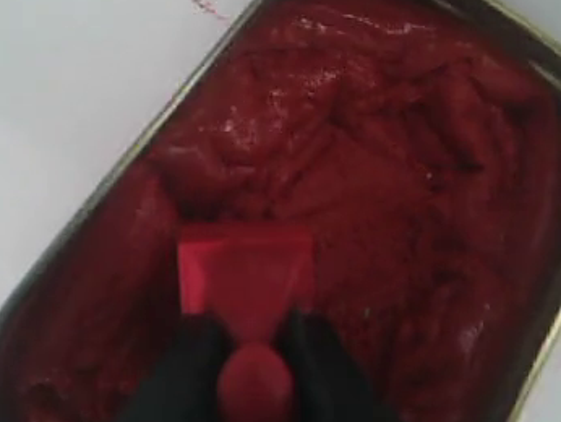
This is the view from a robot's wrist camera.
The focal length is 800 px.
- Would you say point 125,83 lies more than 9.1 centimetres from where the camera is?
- Yes.
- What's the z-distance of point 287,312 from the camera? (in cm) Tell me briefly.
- The distance from the camera to point 287,312 is 11.6 centimetres.
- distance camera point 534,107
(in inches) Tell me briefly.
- The estimated depth of point 534,107 from the camera is 7.3 inches.
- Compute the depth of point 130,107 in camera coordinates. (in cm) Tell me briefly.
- From where the picture was taken, point 130,107 is about 19.2 centimetres away.
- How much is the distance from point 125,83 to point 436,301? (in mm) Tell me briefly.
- Measured in 3D, the distance from point 125,83 to point 436,301 is 90 millimetres.
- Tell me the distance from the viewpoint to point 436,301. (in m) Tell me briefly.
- The camera sees point 436,301 at a depth of 0.186 metres.
